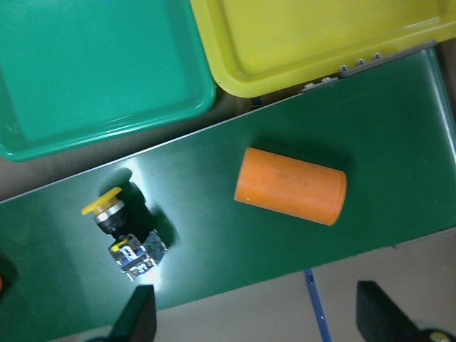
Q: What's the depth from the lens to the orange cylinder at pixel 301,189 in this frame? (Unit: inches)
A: 9.8 in
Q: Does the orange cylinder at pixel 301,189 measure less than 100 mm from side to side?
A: yes
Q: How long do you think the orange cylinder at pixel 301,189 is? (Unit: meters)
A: 0.080 m
